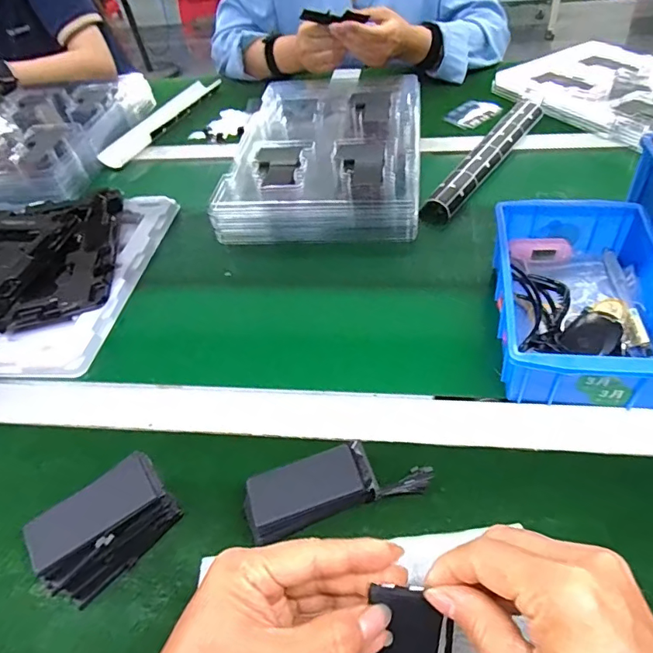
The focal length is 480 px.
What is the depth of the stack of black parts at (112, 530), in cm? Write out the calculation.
Edge pixels: (37, 577), (166, 491)
Actual size ≈ 9.8 cm
Apparent size = √((166 − 37)² + (577 − 491)²) = 155 px
Distance = focal length × actual size ÷ apparent size = 480 × 9.8 ÷ 155 = 30.3 cm
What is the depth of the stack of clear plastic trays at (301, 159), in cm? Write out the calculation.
Edge pixels: (207, 205), (420, 205)
Actual size ≈ 29.3 cm
Apparent size = 420 − 207 = 213 px
Distance = focal length × actual size ÷ apparent size = 480 × 29.3 ÷ 213 = 66.0 cm
